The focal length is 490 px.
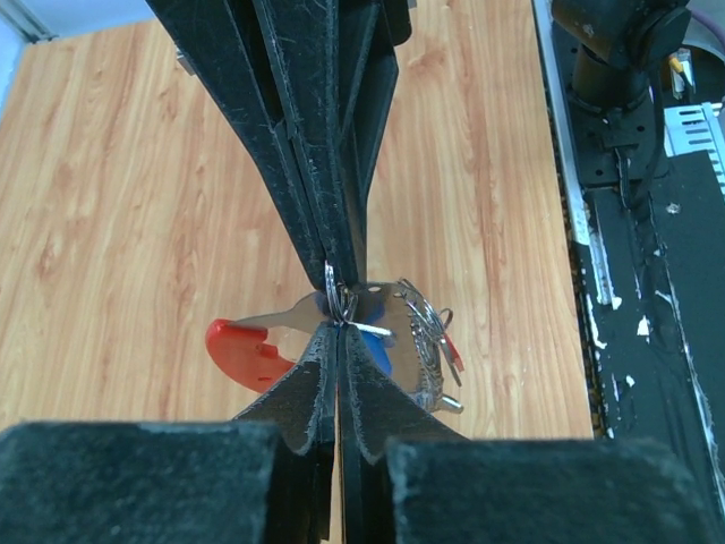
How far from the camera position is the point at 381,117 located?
0.148m

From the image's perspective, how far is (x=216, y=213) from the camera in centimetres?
51.9

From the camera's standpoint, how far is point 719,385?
1.182 feet

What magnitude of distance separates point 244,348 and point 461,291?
11.51 inches

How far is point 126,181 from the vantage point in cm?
56.5

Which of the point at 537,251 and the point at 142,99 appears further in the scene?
the point at 142,99

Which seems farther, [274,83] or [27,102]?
[27,102]

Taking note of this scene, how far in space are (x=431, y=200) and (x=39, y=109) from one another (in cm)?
56.3

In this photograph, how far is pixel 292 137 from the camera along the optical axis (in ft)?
0.375

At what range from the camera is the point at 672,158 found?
0.430 metres

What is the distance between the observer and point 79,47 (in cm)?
68.3

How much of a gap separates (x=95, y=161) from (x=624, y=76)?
575mm

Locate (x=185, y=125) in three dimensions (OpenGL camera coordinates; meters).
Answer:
(-0.212, 0.175, -0.577)

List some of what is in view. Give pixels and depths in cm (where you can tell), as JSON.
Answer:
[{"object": "blue-headed key", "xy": [377, 346]}, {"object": "red-headed key", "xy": [245, 351], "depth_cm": 16.7}, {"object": "keyring", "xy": [420, 323]}]

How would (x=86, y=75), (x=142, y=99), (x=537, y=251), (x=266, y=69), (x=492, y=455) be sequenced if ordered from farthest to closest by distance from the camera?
(x=86, y=75), (x=142, y=99), (x=537, y=251), (x=266, y=69), (x=492, y=455)

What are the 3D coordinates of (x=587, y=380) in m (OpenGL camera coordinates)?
(0.178, -0.086, -0.392)

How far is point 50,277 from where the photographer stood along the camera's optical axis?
538mm

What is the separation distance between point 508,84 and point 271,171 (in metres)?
0.448
